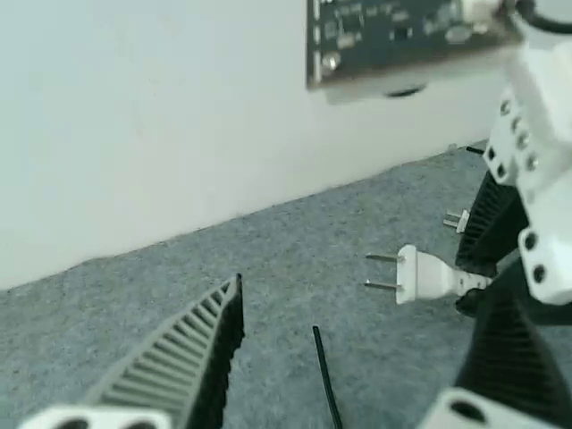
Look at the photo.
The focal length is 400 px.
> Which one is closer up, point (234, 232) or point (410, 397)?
Point (410, 397) is in front.
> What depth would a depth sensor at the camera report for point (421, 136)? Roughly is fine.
About 0.53 meters from the camera.
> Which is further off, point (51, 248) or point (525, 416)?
That's point (51, 248).
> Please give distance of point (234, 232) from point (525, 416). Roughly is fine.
roughly 0.42 meters
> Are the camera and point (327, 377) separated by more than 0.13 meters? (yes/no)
Yes
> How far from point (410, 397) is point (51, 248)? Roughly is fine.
About 0.40 meters apart.
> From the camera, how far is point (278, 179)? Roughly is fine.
Roughly 0.50 meters from the viewpoint.
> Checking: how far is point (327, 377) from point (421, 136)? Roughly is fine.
Best guess: 0.35 meters.
